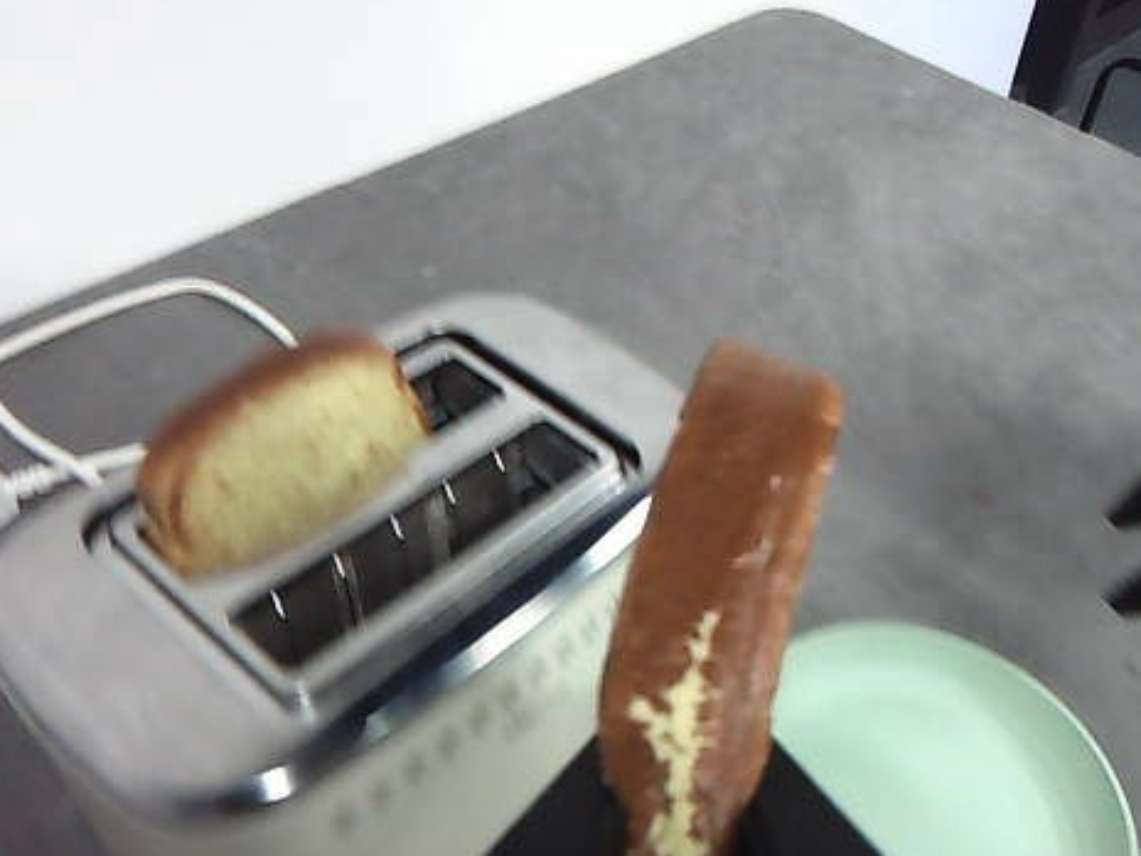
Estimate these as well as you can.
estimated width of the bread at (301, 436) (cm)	6.3
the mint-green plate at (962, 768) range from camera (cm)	55.7
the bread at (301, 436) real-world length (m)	0.101
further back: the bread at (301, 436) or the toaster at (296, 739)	bread
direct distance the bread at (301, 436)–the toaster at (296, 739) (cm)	11.2
